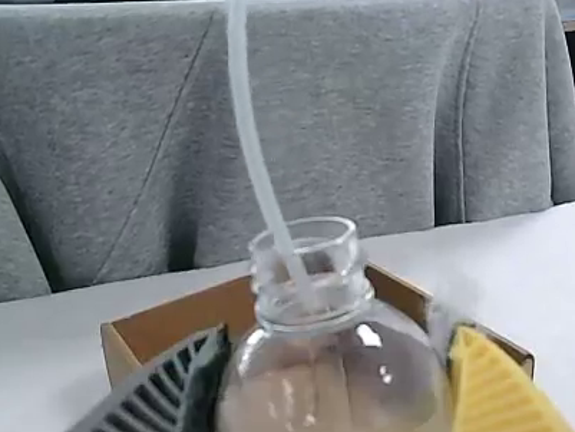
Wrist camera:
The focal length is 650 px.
The spot at x=409, y=269 is how far from the camera (centimetres)? Reply in plain English. Around 46.5 centimetres.
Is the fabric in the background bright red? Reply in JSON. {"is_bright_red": false, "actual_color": "grey"}
At what distance from the camera does the spot at x=478, y=221 appear (centimetres)? Reply in plain English. Its depth is about 54.6 centimetres.
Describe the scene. A clear bottle with an open neck stands between two ribbed gripper fingers, one dark and one yellow, with a thin pale tube running down into it. Behind the bottle is a brown open box on a white surface. Grey fabric hangs in folds across the background.
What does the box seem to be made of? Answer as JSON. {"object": "box", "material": "cardboard"}
Compute the depth difference, the spot at x=383, y=205 minus the box at x=161, y=325. [centimetres] Reply in plain English. 16.9 centimetres farther.
From where this photo was taken, how far away is the spot at x=258, y=46 (centimetres)? Reply in plain English. Estimated at 45.5 centimetres.
